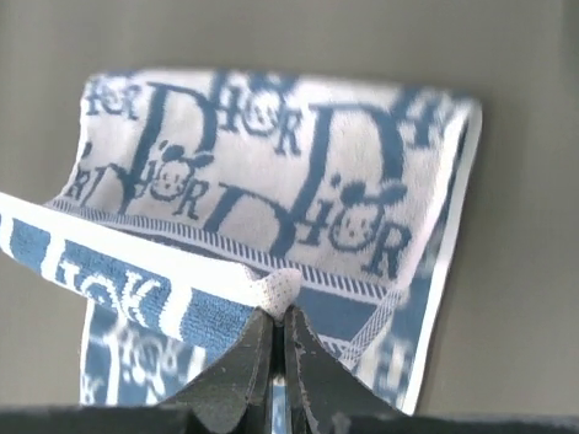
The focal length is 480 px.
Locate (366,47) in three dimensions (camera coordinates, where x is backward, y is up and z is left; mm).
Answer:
(-256, 88, -40)

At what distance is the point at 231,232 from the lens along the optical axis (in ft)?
0.878

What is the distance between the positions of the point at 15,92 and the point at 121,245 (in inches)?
12.27

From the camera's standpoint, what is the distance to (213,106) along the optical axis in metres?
0.295

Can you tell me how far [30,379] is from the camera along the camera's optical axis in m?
0.404

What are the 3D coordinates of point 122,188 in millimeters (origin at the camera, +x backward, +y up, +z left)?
(-311, 18, 107)

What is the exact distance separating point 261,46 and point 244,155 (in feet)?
0.216

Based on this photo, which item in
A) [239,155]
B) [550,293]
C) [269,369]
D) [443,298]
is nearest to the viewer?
[269,369]

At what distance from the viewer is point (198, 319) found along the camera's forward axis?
0.158 m

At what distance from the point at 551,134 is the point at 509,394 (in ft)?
0.389

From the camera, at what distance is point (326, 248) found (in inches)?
9.56

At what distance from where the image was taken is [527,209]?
215 mm

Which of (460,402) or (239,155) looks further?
(239,155)

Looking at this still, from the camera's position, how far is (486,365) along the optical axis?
0.724 ft

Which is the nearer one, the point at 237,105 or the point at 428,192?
the point at 428,192

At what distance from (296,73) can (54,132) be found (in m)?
0.221

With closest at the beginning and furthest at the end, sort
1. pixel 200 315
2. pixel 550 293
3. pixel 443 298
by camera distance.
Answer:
pixel 200 315, pixel 550 293, pixel 443 298

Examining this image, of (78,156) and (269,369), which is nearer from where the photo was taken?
(269,369)

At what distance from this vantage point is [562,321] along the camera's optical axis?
0.206 m

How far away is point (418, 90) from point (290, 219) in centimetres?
9.1

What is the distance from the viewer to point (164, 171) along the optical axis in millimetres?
302

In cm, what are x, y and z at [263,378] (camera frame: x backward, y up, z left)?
(-9.0, -3.1, 0.5)

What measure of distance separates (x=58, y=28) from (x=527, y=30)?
0.338 meters
